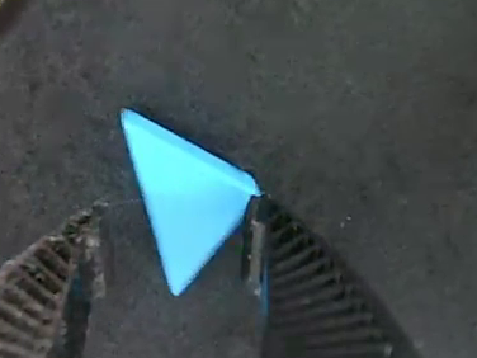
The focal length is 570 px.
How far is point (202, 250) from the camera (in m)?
0.139
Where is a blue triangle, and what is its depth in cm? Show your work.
Pixel: (196, 194)
Edges: (144, 204), (248, 174)
Size in pixels = √((248 - 144)² + (204 - 174)²) = 108 px
Real size ≈ 2.5 cm
Distance = focal length × real size / size in pixels = 570 × 2.5 / 108 = 13.2 cm
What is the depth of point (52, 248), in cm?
11.2
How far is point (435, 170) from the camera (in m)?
0.144
